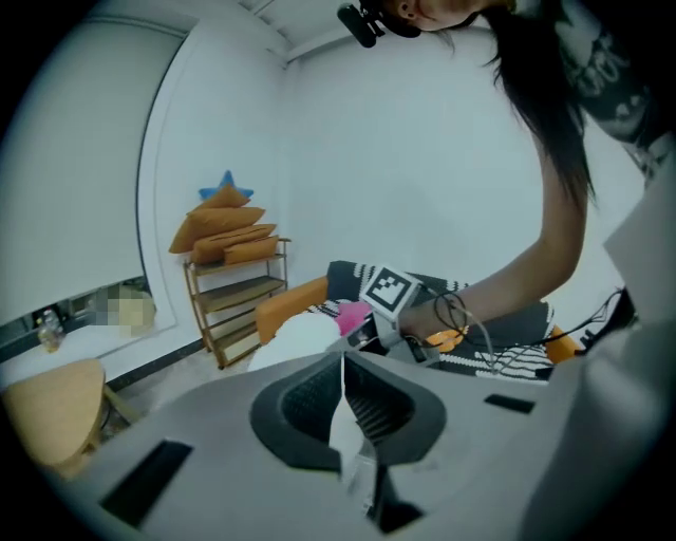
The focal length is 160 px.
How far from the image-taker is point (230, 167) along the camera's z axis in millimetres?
892

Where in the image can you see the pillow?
(300, 339)

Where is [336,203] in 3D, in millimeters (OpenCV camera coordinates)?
(-18, -503, 1097)

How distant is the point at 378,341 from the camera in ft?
0.744

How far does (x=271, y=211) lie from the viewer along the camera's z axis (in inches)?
50.10

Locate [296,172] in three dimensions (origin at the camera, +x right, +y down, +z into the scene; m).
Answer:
(-0.360, -0.846, 1.192)

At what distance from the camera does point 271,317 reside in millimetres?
708

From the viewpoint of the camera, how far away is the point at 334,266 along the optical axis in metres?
1.153

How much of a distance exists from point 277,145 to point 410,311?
5.365 ft

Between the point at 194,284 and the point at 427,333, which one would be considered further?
the point at 194,284

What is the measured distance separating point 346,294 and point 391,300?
0.880m

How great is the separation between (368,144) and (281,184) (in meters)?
0.805

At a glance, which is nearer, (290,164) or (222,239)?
(222,239)

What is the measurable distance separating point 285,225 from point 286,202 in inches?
8.15

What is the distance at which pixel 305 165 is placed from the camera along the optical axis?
113.5cm

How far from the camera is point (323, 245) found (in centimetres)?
122.3

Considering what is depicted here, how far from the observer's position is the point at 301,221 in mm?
1271

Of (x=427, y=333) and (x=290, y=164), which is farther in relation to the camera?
(x=290, y=164)
